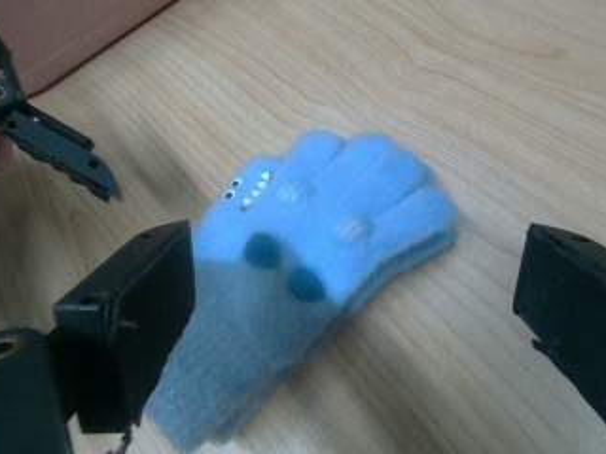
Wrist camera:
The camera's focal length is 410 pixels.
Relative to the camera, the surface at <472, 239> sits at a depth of 15.8 centimeters.
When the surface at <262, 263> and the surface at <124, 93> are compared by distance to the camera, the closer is the surface at <262, 263>.
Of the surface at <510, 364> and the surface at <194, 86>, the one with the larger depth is the surface at <194, 86>.
